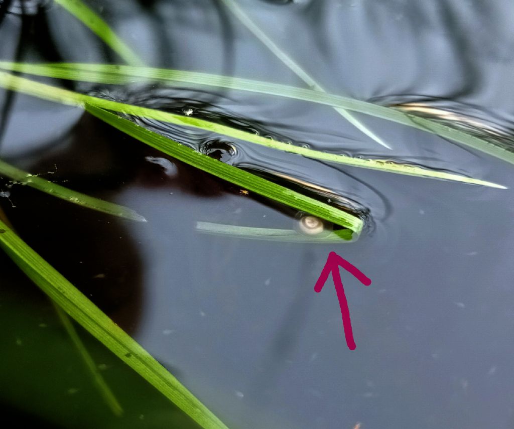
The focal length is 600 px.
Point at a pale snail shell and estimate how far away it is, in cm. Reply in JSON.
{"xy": [311, 224], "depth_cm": 10.1}
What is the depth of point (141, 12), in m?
0.109
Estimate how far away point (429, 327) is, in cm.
9.9
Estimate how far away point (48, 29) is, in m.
0.107
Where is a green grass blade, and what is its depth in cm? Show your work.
Pixel: (230, 173)
Opposite edges: (86, 107), (361, 229)
Size in pixels = √((361 − 86)² + (229 − 107)²) = 301 px
Physical size ≈ 4.7 cm
Depth = focal length × physical size / size in pixels = 600 × 4.7 / 301 = 9.4 cm
